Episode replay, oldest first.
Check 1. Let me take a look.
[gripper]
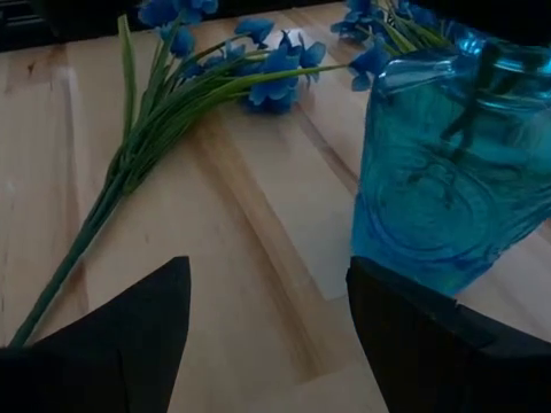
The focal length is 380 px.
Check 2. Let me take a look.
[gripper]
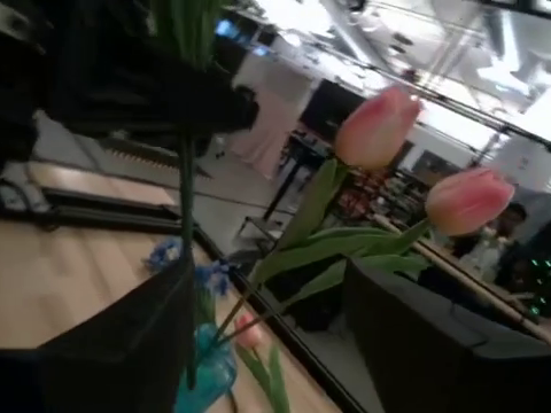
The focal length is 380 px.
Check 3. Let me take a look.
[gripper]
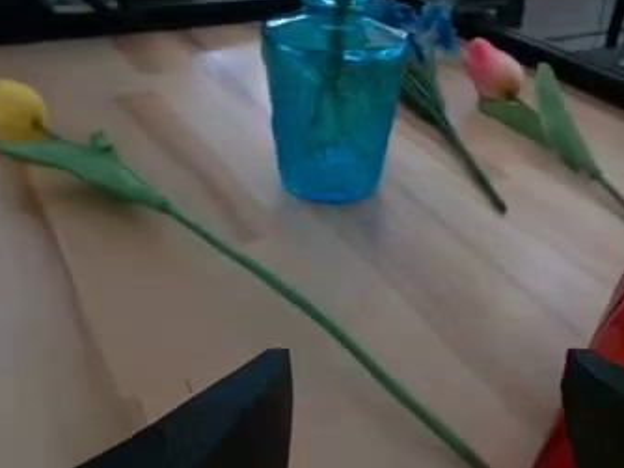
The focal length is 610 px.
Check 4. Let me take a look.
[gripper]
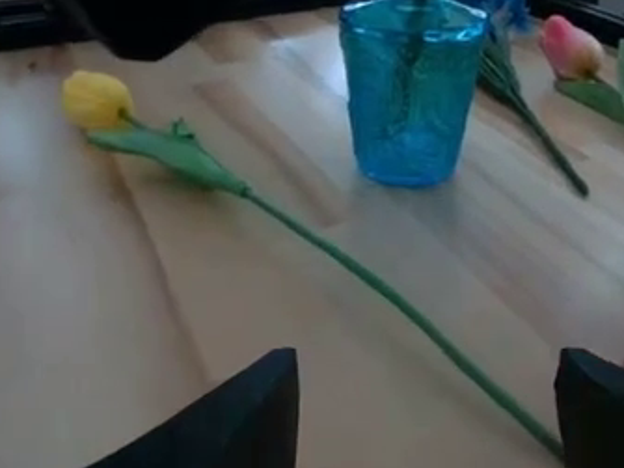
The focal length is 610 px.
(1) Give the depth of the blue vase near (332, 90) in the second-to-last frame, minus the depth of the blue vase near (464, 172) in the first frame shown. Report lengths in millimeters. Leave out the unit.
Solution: 167
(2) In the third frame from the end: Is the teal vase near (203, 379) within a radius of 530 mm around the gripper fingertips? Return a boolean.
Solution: True
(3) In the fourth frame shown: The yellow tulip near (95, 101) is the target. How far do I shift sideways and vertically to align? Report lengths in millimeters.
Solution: 163 to the left / 26 up
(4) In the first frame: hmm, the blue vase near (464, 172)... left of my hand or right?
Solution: right
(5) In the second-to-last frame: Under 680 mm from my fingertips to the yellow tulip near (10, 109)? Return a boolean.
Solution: True
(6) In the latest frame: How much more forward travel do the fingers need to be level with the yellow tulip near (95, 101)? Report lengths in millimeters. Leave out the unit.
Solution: 241
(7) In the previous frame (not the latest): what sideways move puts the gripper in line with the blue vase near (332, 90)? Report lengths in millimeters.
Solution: 31 to the left
